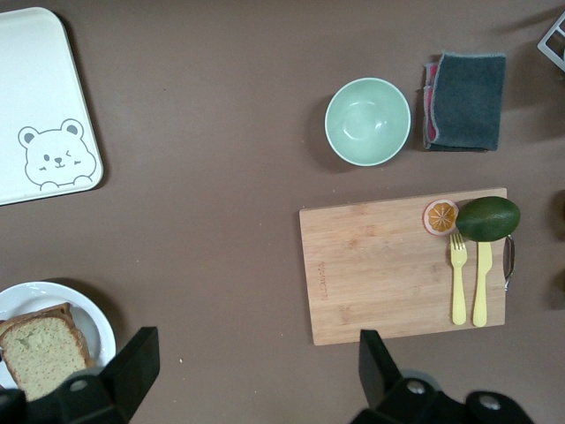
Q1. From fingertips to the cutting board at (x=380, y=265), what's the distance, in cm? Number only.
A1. 42.8

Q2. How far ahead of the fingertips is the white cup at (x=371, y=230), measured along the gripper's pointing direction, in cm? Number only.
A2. Not in frame

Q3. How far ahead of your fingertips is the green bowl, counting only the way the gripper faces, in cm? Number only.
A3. 37.0

